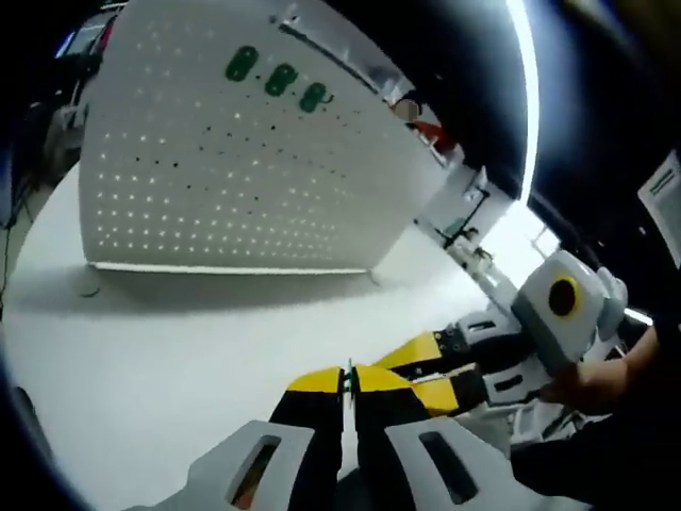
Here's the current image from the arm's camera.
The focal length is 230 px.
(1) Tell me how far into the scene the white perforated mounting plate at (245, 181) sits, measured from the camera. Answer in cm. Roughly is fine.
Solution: 27 centimetres
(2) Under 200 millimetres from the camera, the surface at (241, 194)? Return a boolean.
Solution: False
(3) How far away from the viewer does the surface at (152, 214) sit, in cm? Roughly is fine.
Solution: 21 centimetres
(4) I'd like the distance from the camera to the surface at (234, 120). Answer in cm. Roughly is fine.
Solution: 20 centimetres
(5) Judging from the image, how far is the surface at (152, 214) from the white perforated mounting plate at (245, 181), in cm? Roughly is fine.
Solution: 14 centimetres
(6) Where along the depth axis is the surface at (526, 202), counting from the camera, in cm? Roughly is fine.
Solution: 388 centimetres
